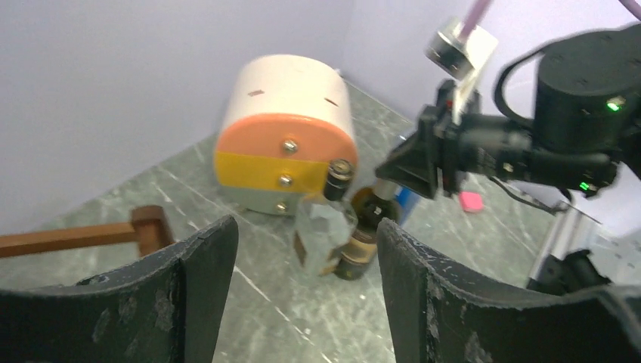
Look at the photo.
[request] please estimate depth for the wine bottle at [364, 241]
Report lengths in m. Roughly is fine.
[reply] 0.46 metres.
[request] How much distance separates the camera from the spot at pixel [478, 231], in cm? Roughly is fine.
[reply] 70 centimetres.
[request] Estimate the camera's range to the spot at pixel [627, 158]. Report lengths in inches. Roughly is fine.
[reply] 10 inches.
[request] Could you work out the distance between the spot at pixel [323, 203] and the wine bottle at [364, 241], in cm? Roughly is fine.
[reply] 9 centimetres.
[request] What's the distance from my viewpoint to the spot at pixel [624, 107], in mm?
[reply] 197 millimetres.
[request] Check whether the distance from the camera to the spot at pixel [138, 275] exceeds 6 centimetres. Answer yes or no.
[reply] Yes.
